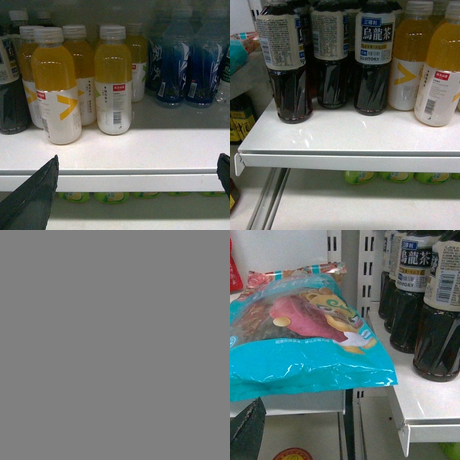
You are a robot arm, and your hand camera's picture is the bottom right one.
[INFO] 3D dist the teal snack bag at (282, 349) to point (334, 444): 15.7in
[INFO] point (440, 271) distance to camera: 10.9in
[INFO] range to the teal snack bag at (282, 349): 9.2in
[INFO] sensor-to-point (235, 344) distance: 9.9in
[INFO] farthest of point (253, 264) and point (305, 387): Point (253, 264)
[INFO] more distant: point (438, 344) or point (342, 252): Point (342, 252)
